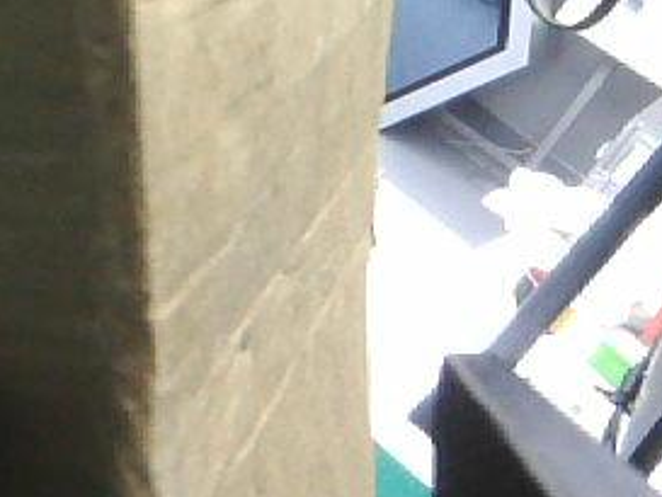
which is nearer, the surface at x=398, y=304 or the surface at x=129, y=149
(a) the surface at x=398, y=304
(b) the surface at x=129, y=149
(b) the surface at x=129, y=149
In this picture, how far from the camera is the surface at x=56, y=255?
(a) 10.9 centimetres
(b) 20.7 centimetres
(a) 10.9 centimetres
The surface at x=554, y=272 and the surface at x=52, y=132: which of them is farther from the lens?
(a) the surface at x=52, y=132
(b) the surface at x=554, y=272
(b) the surface at x=554, y=272
In terms of depth, which comes first from the camera: the surface at x=621, y=207 or the surface at x=447, y=473?
(a) the surface at x=447, y=473
(b) the surface at x=621, y=207
(a) the surface at x=447, y=473
So how far is the surface at x=56, y=255 from the surface at x=398, y=304?
(a) 103.0 centimetres
(b) 165.8 centimetres
(c) 266.7 centimetres
(d) 429.1 centimetres
(b) 165.8 centimetres
Please estimate how far the surface at x=52, y=132 lies from the surface at x=554, y=272.
(a) 60.8 centimetres
(b) 274.3 centimetres
(c) 129.1 centimetres
(c) 129.1 centimetres
